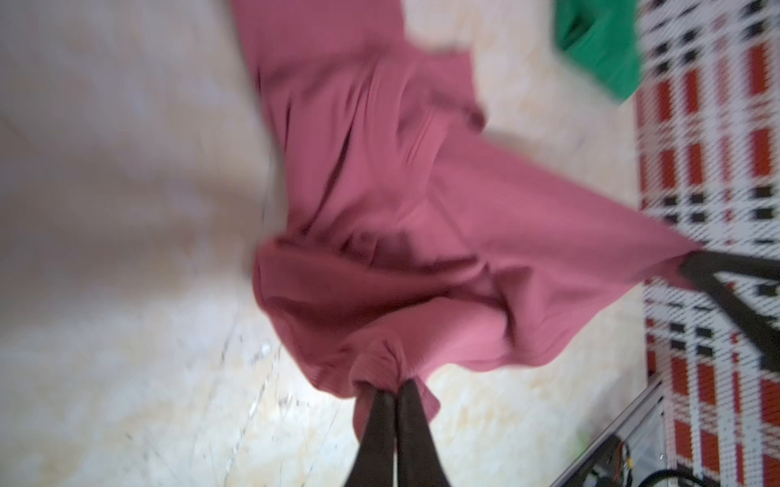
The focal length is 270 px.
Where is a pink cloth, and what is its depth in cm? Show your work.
Pixel: (443, 256)
Edge pixels: (285, 346), (479, 110)
Apparent size = √((479 − 285)² + (346 − 110)²) = 306 px
Physical size ≈ 24.4 cm
Distance = focal length × physical size ÷ apparent size = 270 × 24.4 ÷ 306 = 21.5 cm
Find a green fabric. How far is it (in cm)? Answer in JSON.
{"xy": [594, 24], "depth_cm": 31.6}
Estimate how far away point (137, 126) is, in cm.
14.0
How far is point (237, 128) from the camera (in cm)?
16.3
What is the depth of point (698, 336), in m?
0.492
